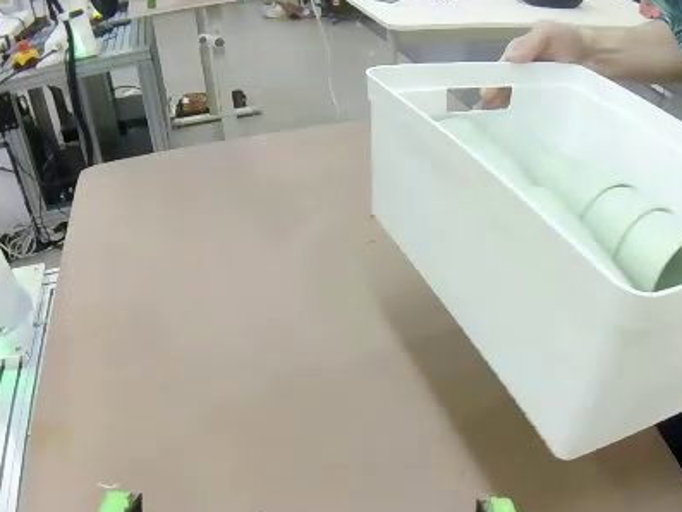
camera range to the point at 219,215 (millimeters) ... 859
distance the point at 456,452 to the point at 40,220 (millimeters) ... 2290
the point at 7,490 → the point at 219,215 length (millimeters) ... 470
